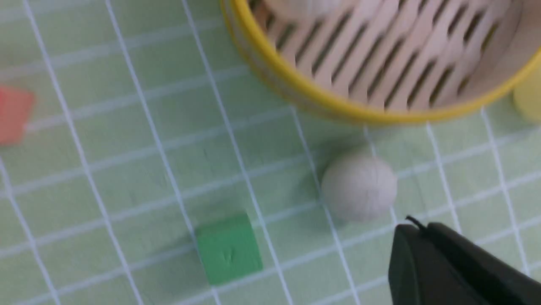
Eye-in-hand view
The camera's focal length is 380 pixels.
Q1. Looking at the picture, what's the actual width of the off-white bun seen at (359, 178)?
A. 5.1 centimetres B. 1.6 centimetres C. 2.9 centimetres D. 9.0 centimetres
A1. A. 5.1 centimetres

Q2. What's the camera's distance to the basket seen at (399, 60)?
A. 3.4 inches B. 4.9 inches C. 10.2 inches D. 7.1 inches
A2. C. 10.2 inches

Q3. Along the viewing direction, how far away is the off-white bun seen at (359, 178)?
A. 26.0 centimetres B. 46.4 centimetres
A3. A. 26.0 centimetres

